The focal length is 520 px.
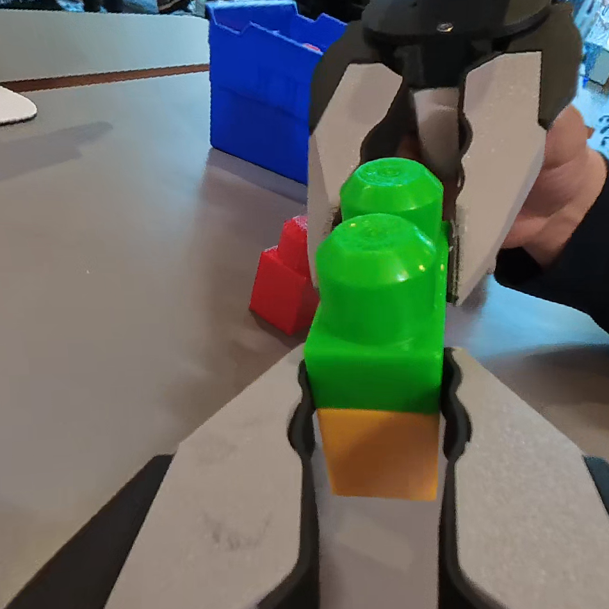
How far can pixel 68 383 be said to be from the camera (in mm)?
235

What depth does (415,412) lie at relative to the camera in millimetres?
122

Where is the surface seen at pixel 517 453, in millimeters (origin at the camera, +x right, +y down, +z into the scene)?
(39, 28, 86)

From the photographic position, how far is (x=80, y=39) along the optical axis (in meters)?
0.66

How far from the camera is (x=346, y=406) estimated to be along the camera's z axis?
0.411 feet

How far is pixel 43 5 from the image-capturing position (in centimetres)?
306.1

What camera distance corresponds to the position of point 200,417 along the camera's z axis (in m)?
0.23

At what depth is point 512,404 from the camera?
0.325 ft

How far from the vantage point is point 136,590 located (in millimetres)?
68

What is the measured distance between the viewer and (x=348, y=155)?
18.2 centimetres

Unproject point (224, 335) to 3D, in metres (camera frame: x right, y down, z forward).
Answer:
(-0.040, 0.021, 0.287)
